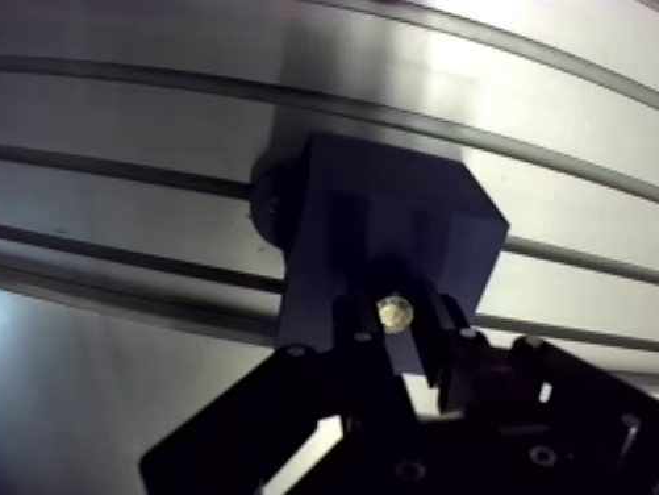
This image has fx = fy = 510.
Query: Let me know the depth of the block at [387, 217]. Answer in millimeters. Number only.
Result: 172
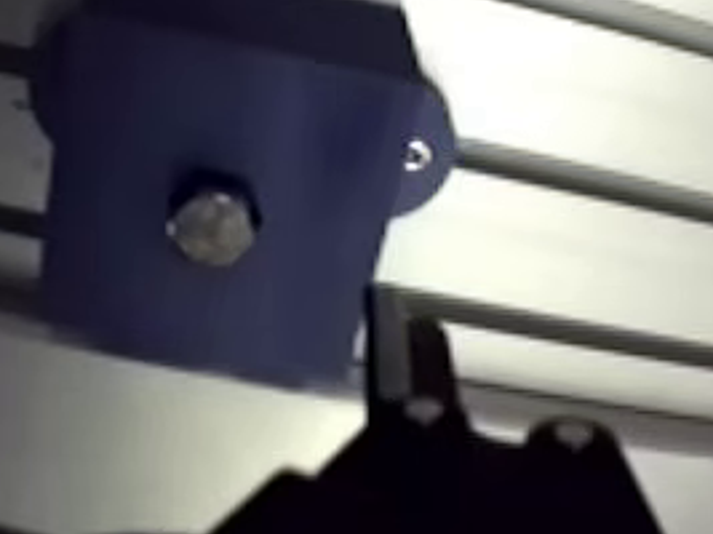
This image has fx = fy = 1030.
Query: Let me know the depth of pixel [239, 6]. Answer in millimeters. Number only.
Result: 229
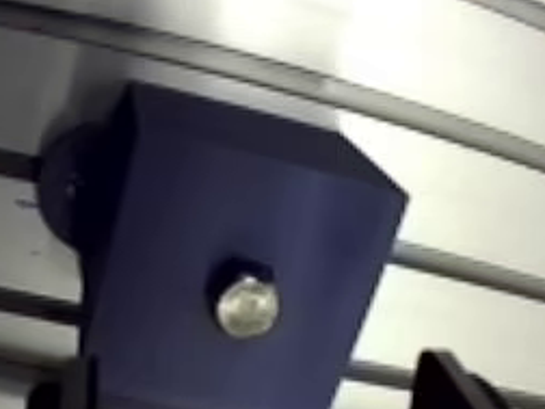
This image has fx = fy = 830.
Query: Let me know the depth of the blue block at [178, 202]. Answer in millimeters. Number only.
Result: 209
